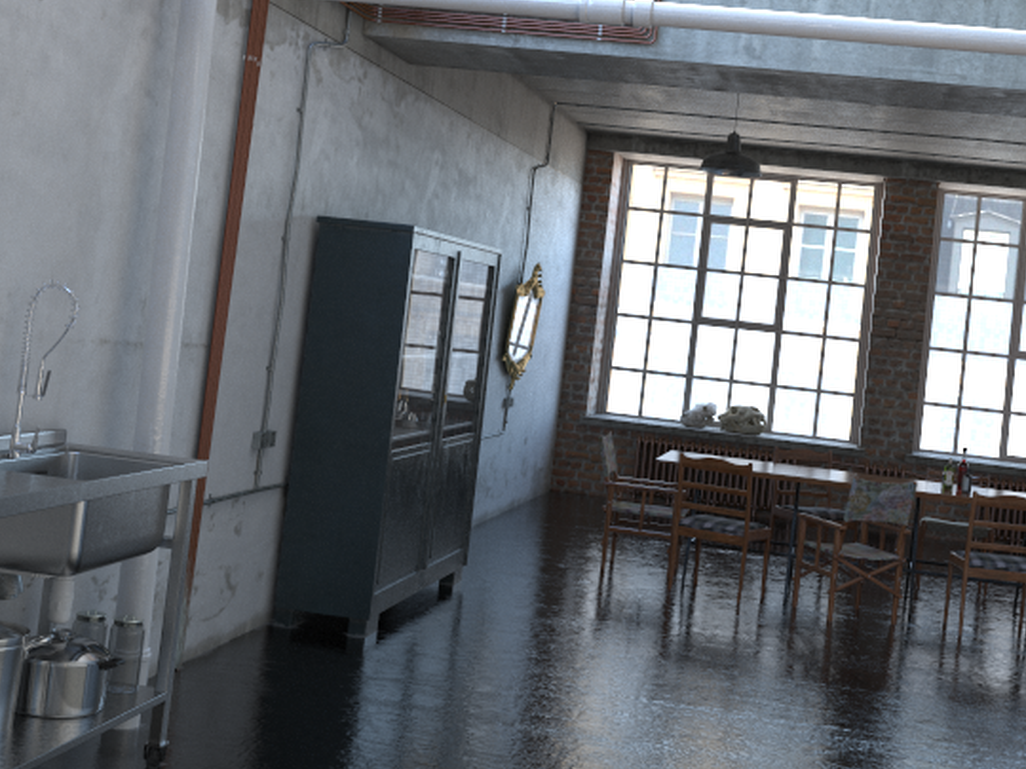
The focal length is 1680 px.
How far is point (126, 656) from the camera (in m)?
6.36
